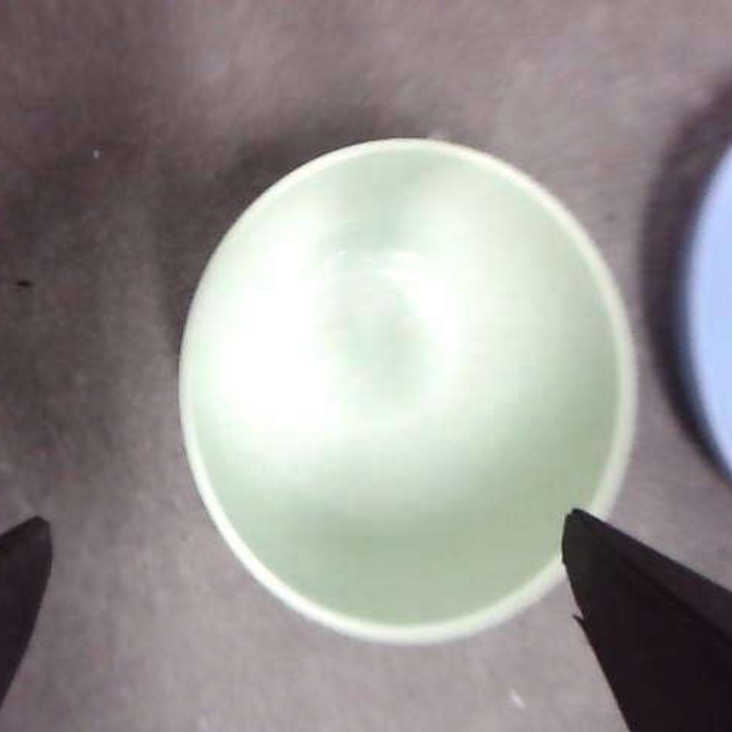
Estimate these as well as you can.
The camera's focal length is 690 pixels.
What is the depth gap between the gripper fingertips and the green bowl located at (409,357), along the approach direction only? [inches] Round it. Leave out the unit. 5
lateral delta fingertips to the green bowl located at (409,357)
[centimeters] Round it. right: 3
